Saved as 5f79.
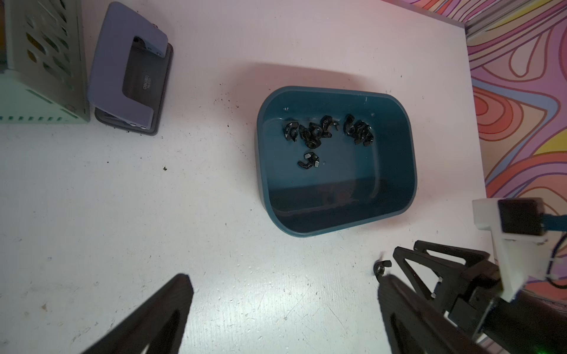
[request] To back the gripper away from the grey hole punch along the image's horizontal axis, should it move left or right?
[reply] Right.
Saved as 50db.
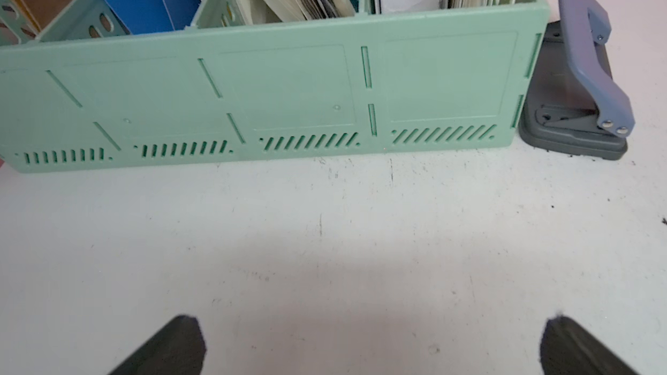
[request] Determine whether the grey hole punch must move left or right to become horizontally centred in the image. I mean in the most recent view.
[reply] Left.
